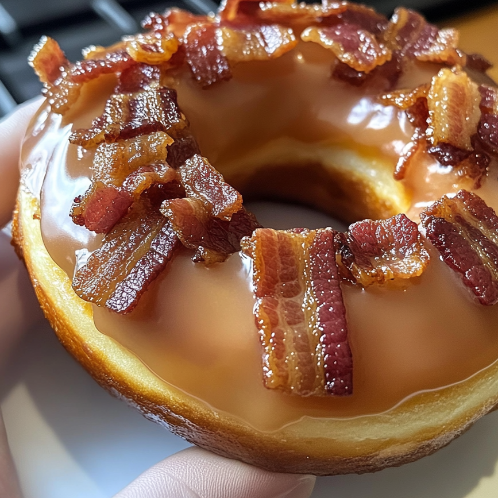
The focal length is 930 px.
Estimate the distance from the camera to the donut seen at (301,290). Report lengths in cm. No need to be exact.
14 centimetres.
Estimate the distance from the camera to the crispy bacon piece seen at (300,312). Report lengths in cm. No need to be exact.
14 centimetres.
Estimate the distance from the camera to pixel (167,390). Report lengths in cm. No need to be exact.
15 centimetres.
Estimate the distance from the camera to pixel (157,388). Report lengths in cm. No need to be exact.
15 centimetres.
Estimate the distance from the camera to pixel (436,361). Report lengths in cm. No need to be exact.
15 centimetres.
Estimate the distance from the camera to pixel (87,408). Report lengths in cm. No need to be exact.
17 centimetres.
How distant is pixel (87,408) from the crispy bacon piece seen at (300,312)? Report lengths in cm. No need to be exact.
6 centimetres.
